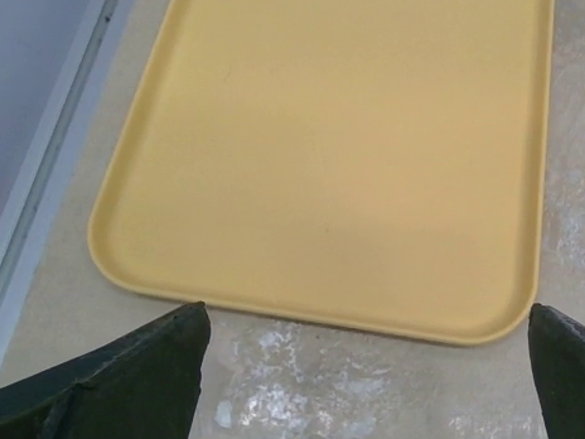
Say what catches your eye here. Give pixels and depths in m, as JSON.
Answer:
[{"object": "yellow tray", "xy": [333, 125], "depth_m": 0.302}]

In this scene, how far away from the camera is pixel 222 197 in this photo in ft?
0.967

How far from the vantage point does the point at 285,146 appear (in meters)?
0.301

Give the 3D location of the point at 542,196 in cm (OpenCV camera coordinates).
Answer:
(12.7, -1.2, 25.9)

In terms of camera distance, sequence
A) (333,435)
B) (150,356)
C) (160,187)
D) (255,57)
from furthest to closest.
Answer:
(255,57) → (160,187) → (333,435) → (150,356)

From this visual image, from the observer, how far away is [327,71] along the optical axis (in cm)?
31.6

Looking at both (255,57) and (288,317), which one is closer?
(288,317)

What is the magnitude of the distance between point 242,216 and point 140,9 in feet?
0.520

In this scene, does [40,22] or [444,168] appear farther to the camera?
[40,22]

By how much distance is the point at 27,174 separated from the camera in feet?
1.129

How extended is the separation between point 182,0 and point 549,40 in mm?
220

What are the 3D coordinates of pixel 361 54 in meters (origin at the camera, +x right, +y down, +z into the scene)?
(0.041, -0.096, 0.317)

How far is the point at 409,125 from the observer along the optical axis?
0.968ft

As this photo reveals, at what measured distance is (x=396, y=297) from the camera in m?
0.261

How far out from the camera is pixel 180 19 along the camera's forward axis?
342mm

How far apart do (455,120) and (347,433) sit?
17.3 cm

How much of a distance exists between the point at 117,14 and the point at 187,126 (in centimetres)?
11.5

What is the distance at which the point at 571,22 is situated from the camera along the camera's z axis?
1.010 ft
